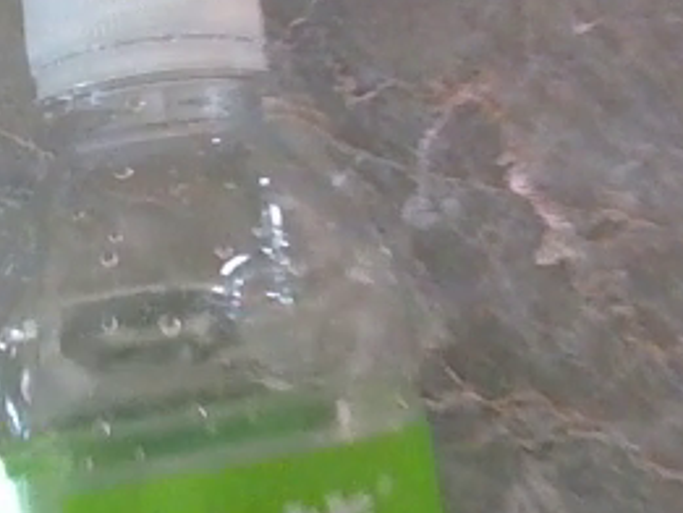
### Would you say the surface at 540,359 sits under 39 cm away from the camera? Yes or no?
yes

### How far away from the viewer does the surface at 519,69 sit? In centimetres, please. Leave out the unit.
18.2

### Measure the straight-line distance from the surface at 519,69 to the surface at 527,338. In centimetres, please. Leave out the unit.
4.8

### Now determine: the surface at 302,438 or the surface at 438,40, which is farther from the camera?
surface at 438,40

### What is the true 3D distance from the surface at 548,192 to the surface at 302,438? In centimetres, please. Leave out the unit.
8.1

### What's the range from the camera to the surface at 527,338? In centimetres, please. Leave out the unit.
18.1

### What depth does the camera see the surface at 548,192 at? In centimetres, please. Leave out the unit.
18.2

